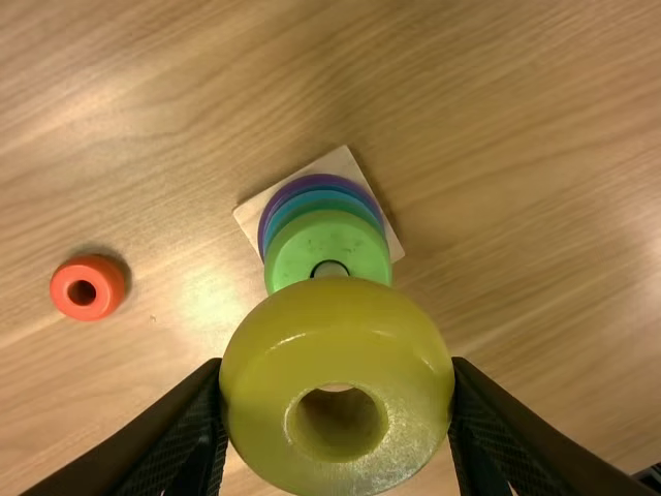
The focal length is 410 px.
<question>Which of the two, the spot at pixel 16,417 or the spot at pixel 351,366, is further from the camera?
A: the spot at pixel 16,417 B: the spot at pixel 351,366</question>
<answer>A: the spot at pixel 16,417</answer>
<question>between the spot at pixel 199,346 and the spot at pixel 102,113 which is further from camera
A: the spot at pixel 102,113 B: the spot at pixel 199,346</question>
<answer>B: the spot at pixel 199,346</answer>
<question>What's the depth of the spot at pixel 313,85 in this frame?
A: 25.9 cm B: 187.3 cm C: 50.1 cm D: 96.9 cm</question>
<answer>A: 25.9 cm</answer>
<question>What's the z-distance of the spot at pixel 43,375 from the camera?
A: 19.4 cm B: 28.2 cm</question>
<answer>B: 28.2 cm</answer>
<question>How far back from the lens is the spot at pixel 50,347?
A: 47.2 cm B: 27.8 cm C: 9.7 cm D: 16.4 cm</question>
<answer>B: 27.8 cm</answer>
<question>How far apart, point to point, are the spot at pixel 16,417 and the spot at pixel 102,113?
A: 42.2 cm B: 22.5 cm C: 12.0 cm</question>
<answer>B: 22.5 cm</answer>
